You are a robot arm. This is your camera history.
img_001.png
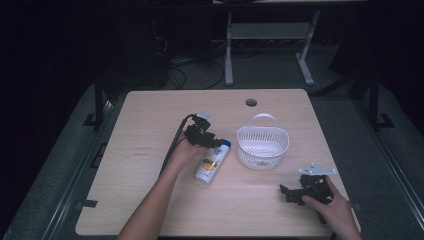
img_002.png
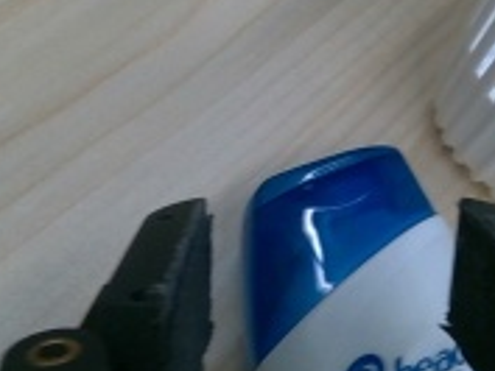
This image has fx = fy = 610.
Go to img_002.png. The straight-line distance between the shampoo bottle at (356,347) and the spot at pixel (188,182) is 6.7 centimetres.
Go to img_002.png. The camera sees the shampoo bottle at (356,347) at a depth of 11.9 centimetres.
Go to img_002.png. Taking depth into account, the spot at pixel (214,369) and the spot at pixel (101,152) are 6.5 centimetres apart.
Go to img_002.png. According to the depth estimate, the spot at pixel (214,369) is 14.4 centimetres from the camera.
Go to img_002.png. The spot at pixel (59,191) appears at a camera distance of 15.8 centimetres.
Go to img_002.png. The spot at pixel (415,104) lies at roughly 18.5 centimetres from the camera.
